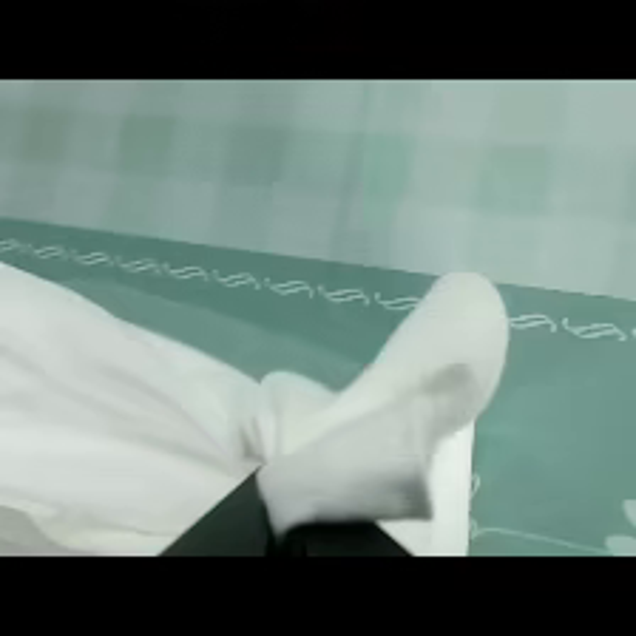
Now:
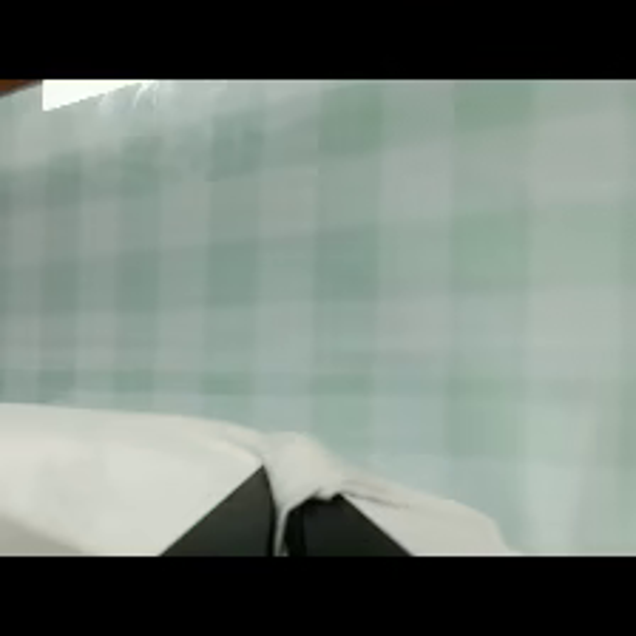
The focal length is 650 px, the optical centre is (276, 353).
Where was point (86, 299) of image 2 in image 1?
out of view
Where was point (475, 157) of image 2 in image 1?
out of view
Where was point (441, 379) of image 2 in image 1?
out of view
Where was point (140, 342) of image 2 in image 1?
out of view
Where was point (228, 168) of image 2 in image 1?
out of view
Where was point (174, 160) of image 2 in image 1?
out of view
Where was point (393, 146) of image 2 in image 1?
out of view
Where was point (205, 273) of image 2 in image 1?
out of view
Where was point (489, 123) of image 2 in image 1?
out of view
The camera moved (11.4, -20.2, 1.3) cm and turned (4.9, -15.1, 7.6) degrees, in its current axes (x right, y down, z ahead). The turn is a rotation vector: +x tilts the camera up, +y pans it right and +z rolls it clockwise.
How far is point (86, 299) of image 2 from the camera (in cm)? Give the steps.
In image 1: out of view, so can't triangulate
Depth: about 48.0 cm
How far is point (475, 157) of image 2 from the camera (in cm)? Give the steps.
In image 1: out of view, so can't triangulate
Depth: about 34.8 cm
